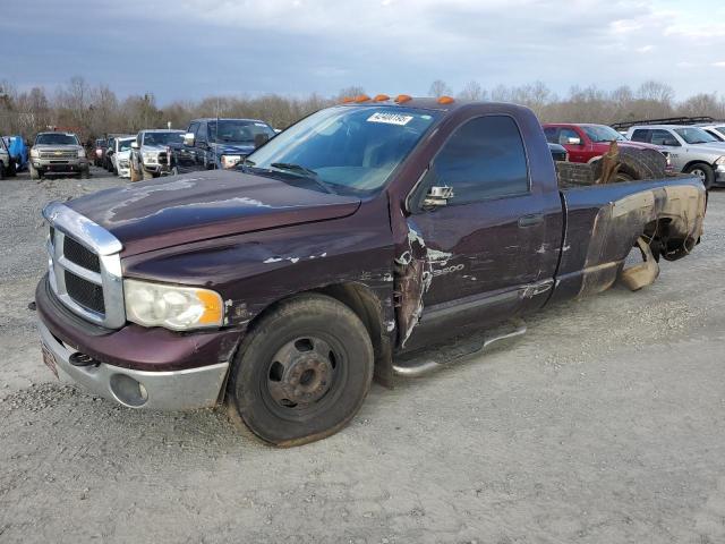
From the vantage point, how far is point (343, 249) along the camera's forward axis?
10.3 ft

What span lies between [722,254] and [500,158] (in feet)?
18.9

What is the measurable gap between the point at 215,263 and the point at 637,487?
7.38ft

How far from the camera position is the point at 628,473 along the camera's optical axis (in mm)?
3031

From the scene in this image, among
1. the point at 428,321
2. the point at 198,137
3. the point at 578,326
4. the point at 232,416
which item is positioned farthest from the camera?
the point at 198,137

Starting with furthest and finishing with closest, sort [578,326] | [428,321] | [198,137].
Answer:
[198,137]
[578,326]
[428,321]

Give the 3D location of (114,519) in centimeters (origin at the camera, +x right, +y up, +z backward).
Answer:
(-106, -106, -263)

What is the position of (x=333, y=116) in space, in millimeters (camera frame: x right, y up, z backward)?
(-208, 1124, -4414)

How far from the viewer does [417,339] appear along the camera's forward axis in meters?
3.70

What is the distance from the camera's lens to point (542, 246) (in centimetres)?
423

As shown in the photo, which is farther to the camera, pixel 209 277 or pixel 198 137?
pixel 198 137

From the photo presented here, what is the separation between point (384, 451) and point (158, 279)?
1454 millimetres

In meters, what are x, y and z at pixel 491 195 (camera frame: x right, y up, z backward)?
(0.82, 0.49, -3.92)

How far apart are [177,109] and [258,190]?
70.5m

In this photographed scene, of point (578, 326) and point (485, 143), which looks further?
point (578, 326)

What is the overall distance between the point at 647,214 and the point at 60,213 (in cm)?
454

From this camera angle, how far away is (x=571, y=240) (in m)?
4.47

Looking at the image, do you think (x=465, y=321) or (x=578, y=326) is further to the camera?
(x=578, y=326)

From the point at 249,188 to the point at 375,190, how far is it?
73 cm

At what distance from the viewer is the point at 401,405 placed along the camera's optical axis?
3.73 m

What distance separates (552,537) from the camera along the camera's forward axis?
101 inches

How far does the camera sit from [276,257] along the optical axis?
9.61ft

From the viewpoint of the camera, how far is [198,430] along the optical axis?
3389 mm
